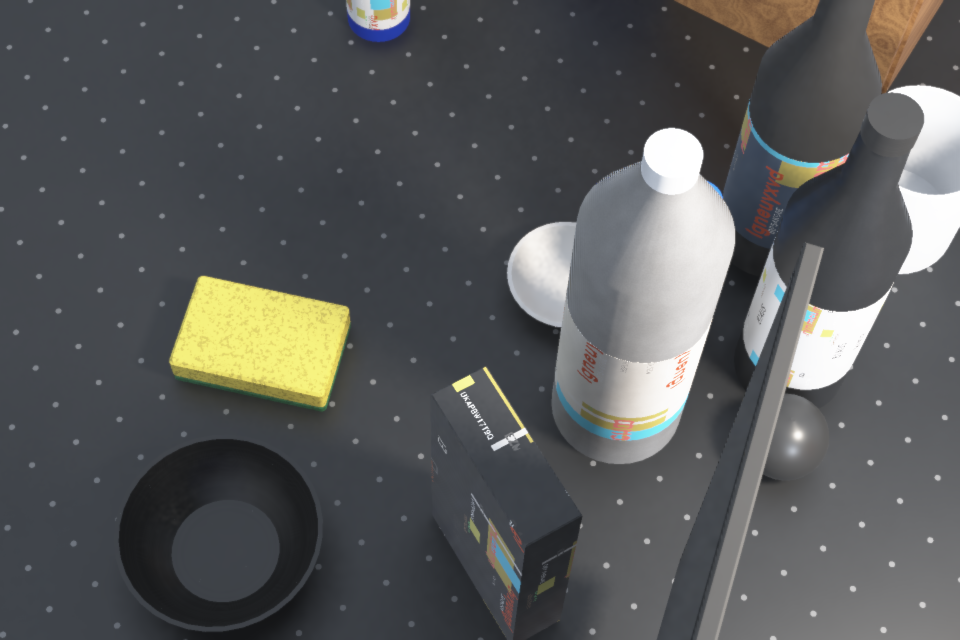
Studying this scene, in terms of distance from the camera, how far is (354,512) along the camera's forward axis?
42.62 inches

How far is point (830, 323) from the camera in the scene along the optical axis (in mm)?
1001

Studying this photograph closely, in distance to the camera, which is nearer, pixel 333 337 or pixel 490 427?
pixel 490 427

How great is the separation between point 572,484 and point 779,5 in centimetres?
39.4

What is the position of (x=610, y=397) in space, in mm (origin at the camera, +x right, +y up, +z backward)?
(80, -47, -1013)

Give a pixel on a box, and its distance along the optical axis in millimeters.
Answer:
(501, 505), 885 millimeters

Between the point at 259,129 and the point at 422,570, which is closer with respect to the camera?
the point at 422,570

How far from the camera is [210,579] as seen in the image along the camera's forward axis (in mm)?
1056

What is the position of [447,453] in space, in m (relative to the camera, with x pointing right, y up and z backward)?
(-0.019, -0.076, -0.946)

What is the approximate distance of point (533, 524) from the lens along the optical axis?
2.888 ft

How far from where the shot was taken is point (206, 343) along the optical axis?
1.107 metres

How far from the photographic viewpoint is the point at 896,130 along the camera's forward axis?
2.843 feet

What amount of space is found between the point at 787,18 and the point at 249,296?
0.447m

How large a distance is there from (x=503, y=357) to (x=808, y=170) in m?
0.244

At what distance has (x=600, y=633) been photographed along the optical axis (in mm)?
1049

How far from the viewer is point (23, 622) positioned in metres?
1.044

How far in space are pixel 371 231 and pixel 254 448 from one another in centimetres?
19.9
